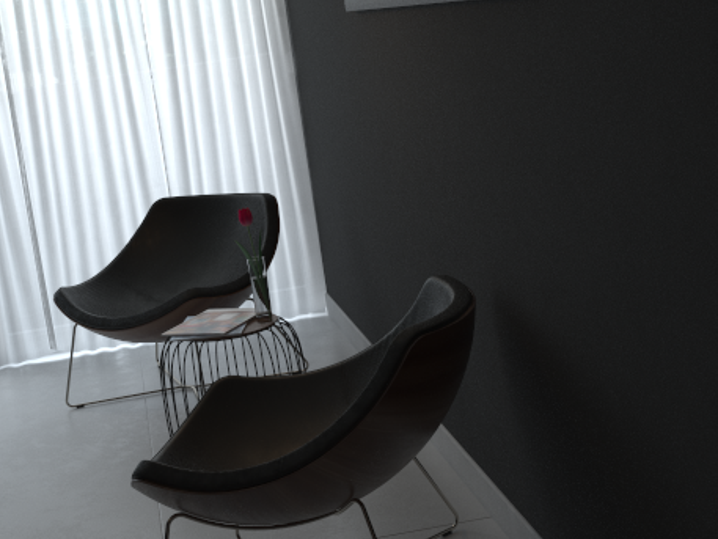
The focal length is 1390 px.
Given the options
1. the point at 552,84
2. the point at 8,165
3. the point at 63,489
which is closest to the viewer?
the point at 552,84

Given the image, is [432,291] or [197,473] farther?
[432,291]

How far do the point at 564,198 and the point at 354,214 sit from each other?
2.50 metres

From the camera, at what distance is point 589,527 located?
2.86 metres

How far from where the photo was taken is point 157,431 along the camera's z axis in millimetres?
4797

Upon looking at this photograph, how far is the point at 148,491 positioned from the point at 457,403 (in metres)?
1.17

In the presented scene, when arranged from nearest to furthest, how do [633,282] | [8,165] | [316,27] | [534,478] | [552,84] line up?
[633,282] → [552,84] → [534,478] → [316,27] → [8,165]

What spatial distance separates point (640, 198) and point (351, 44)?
2469mm

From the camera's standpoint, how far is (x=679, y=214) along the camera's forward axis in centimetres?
212

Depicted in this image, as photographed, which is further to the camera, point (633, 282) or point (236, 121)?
point (236, 121)

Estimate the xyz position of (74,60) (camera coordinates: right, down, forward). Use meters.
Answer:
(-1.22, -0.89, 5.85)

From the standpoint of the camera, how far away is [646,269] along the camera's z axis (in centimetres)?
230

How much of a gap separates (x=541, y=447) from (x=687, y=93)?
50.3 inches

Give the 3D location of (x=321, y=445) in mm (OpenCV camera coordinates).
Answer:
(-78, 355, 2836)

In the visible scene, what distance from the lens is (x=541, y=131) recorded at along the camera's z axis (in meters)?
2.73

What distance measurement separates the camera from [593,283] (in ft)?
8.45

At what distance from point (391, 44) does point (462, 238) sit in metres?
0.74

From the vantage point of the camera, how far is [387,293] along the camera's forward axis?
15.5 feet

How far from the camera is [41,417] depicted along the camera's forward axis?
5157 millimetres

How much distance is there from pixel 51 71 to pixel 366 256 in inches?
71.0

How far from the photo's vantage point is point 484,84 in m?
3.07

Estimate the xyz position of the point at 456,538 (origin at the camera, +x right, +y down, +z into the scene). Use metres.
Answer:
(0.24, 0.68, 3.56)

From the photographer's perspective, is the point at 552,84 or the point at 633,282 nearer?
the point at 633,282
